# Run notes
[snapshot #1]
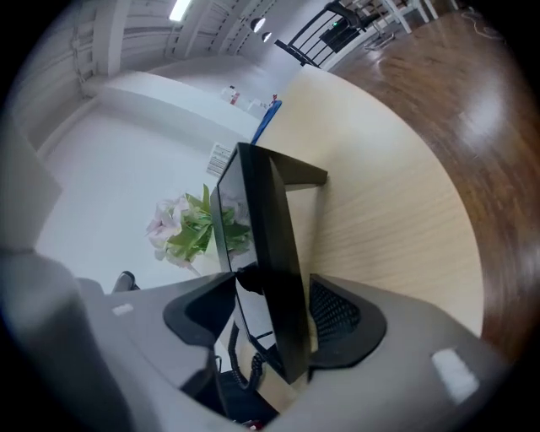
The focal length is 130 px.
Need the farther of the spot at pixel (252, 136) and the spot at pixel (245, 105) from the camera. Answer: the spot at pixel (245, 105)
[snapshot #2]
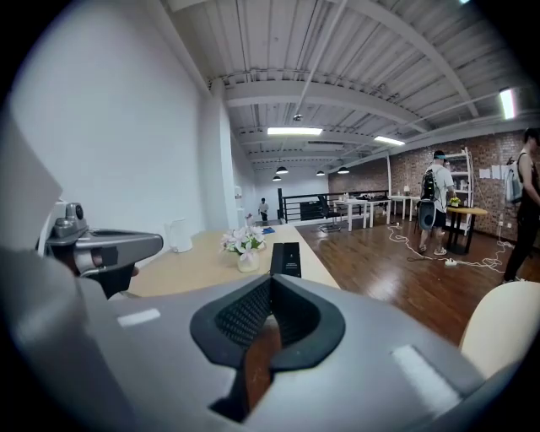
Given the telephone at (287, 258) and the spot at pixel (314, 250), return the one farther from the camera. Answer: the spot at pixel (314, 250)
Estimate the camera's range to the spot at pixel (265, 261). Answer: approximately 0.59m
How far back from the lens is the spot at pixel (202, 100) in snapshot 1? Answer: approximately 0.93m
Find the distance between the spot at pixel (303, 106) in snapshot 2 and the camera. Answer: approximately 2.28m
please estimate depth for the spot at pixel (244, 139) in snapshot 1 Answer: approximately 1.09m
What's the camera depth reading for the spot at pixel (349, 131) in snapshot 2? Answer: approximately 3.33m
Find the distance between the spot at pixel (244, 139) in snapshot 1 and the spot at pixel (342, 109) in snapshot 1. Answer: approximately 1.15m
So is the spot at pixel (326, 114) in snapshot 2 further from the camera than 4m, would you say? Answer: no
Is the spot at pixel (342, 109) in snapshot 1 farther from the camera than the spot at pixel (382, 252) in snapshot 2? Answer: no
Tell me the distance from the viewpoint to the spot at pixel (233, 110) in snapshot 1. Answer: approximately 1.14m
